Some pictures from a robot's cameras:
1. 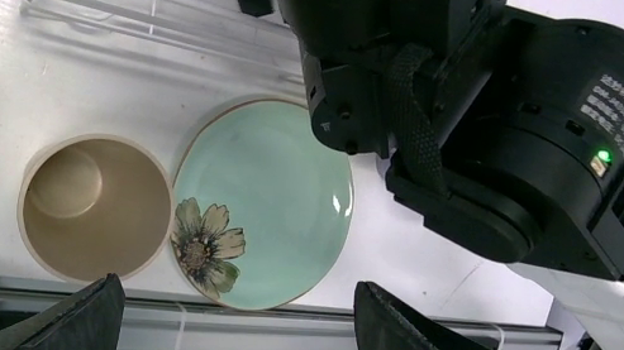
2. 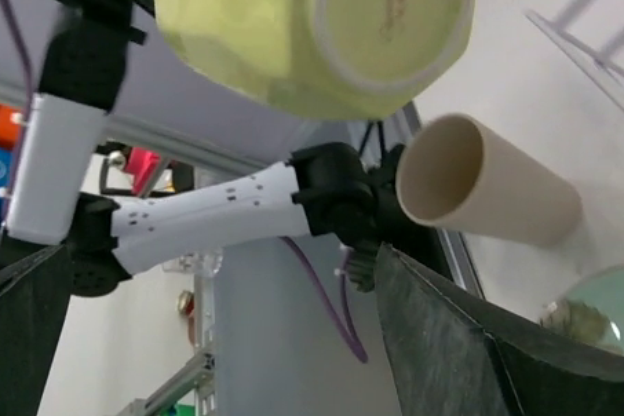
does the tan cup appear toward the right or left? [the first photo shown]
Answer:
left
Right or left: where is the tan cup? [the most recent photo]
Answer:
right
